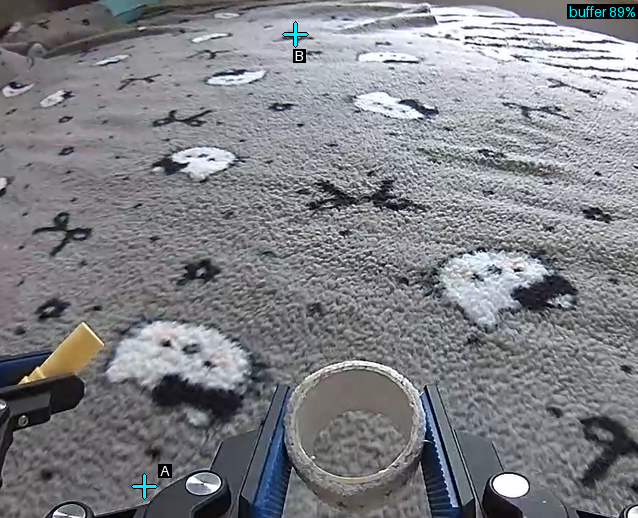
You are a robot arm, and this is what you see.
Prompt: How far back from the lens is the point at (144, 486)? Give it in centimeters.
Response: about 19.8 cm

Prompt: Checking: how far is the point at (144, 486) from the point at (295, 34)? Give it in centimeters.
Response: about 81.3 cm

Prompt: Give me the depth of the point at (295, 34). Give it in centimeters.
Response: about 79.9 cm

